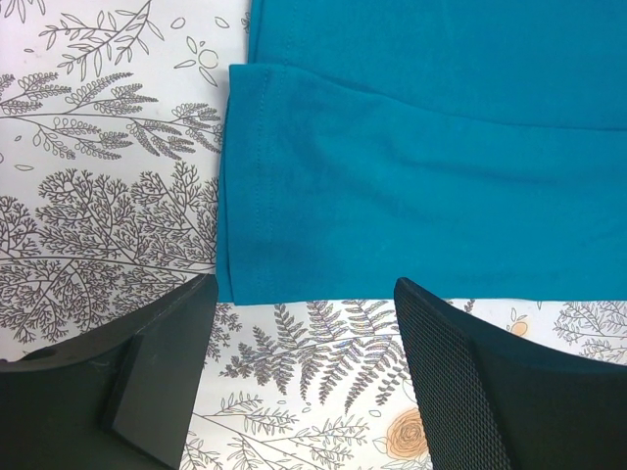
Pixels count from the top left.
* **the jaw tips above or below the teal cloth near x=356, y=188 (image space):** Below
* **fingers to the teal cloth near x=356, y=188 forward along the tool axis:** 6.5 cm
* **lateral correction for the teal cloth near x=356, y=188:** Right
